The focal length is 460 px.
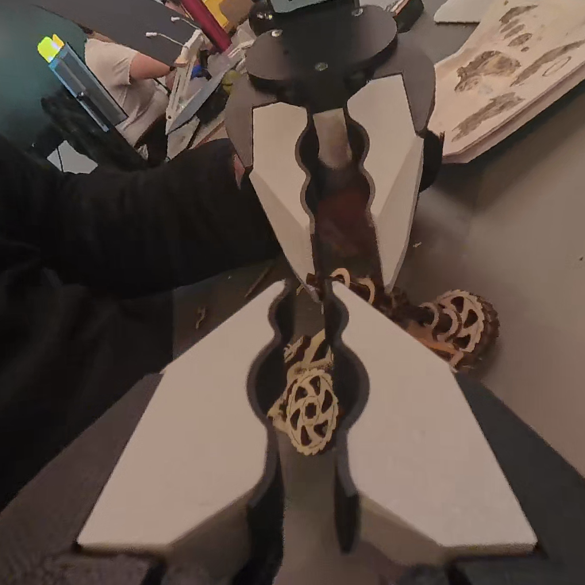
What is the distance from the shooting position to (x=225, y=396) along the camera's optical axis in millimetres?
88

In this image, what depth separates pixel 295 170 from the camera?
0.617ft

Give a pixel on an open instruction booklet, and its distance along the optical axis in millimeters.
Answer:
(564, 57), 273 millimeters

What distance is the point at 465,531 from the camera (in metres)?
0.062

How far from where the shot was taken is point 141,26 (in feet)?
3.809

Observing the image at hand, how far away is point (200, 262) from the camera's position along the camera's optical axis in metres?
0.381

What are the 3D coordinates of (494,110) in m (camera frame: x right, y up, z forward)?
(0.122, 0.107, 0.282)

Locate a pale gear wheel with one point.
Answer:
(304, 412)

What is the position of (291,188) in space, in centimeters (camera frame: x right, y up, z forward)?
(0.0, 3.9, 18.3)

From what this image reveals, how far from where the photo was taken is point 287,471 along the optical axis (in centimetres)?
22.3

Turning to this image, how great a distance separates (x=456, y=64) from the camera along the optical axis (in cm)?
38.1

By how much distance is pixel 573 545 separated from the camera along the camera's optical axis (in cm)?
5.9

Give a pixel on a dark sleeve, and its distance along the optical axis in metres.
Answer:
[116,218], 0.382 metres
